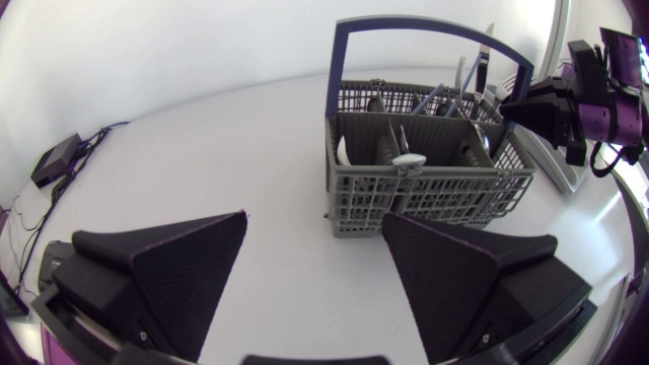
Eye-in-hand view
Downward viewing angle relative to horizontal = 49°
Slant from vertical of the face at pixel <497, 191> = 2°
